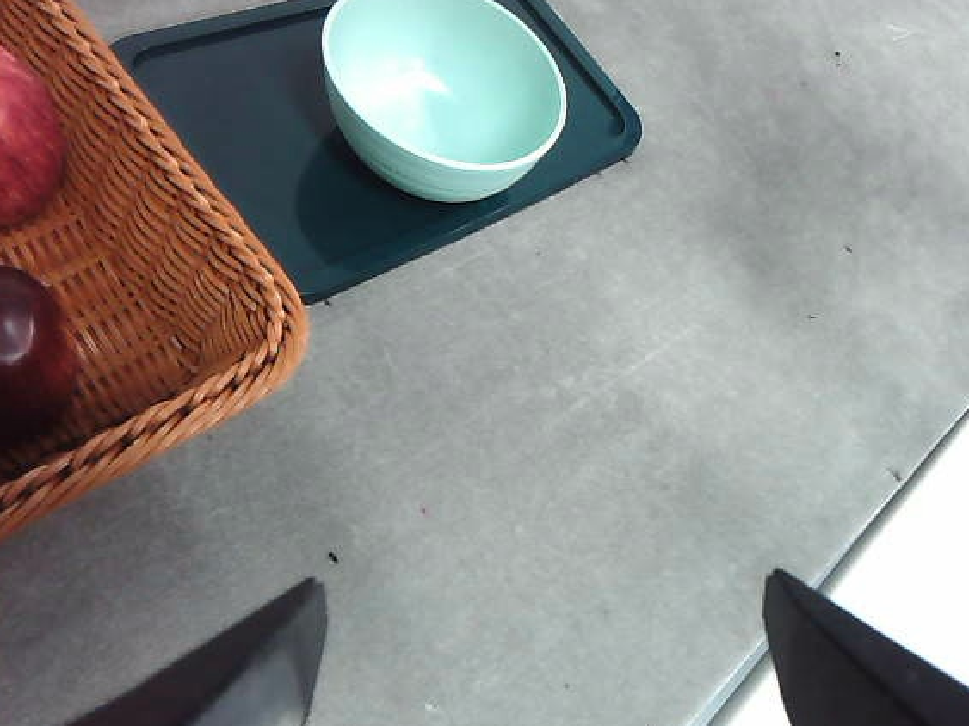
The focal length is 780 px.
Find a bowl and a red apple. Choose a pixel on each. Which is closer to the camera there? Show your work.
Bowl: at (444, 88), depth ≈ 43.9 cm
Red apple: at (24, 140), depth ≈ 28.3 cm
Comparison: 28.3 < 43.9
Closer to the camera: red apple
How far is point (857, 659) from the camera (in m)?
0.09
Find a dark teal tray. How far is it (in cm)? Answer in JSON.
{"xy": [234, 79], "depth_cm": 40.1}
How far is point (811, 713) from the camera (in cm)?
10.4
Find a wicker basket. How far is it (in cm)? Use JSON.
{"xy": [188, 317], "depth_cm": 32.2}
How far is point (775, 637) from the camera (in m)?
0.12
